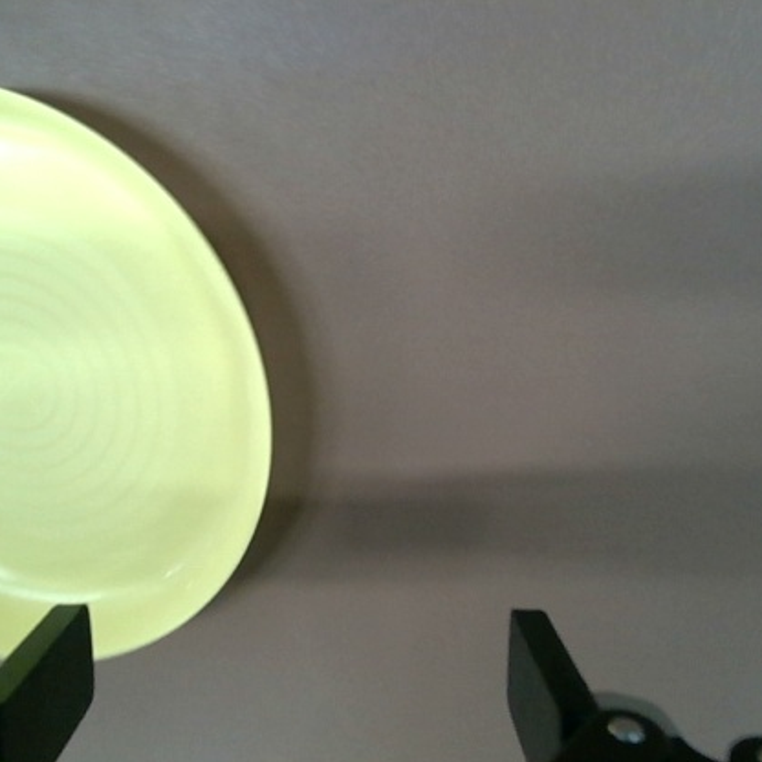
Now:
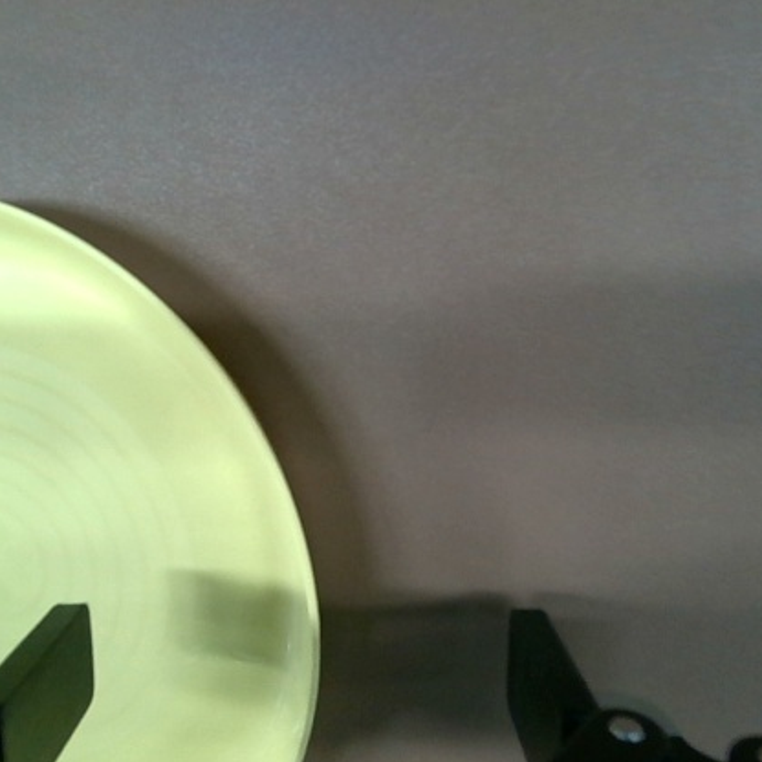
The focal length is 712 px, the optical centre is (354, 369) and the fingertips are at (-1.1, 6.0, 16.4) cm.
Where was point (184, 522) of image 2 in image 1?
[175, 392]
